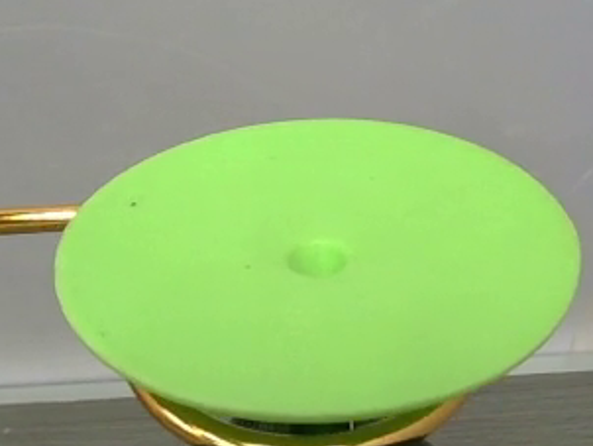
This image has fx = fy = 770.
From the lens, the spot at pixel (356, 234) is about 11.7cm away.
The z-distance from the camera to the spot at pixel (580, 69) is 35.7cm.
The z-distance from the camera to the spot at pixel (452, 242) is 11.4cm.
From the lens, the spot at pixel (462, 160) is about 13.5cm away.
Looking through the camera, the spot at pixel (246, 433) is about 10.0cm away.
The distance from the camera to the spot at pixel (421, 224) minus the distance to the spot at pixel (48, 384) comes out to -35.6cm.
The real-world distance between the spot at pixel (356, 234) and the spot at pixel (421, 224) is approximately 1.0cm.
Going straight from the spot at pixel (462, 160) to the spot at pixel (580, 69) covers 25.1cm.
